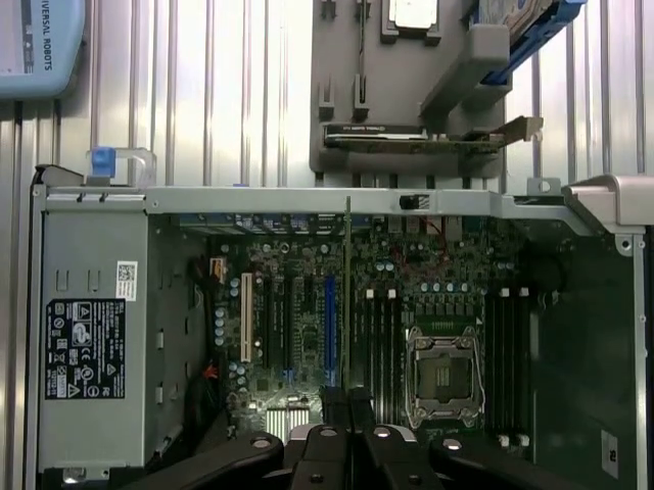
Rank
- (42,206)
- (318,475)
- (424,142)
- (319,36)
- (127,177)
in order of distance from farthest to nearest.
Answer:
(319,36) > (424,142) > (127,177) > (42,206) > (318,475)

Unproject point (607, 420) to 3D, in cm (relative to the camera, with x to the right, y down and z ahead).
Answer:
(21.0, 12.7, 29.7)

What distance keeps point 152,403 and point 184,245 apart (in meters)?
0.125

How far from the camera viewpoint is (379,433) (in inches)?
4.33

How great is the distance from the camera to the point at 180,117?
42.4 cm

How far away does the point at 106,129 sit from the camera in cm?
42.0

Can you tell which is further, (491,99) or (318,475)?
(491,99)

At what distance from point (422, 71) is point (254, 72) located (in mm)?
180

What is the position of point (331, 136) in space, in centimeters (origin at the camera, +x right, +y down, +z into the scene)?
(0.5, -10.1, 35.7)

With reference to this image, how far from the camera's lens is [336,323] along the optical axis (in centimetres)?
40.4

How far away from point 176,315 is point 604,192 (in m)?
0.326

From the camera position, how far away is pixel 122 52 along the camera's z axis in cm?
42.4

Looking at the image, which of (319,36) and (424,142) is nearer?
(424,142)

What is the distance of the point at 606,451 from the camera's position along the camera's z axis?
11.86 inches

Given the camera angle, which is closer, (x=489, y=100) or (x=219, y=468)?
(x=219, y=468)

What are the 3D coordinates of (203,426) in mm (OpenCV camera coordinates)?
(-100, 145, 328)

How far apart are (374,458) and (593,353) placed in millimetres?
296

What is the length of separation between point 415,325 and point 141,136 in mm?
347

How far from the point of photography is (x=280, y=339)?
40.3 cm

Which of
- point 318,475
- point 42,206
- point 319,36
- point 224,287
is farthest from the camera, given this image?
point 319,36

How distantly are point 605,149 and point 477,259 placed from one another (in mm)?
201

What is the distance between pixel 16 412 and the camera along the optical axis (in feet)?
1.329

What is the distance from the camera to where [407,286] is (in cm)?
41.0
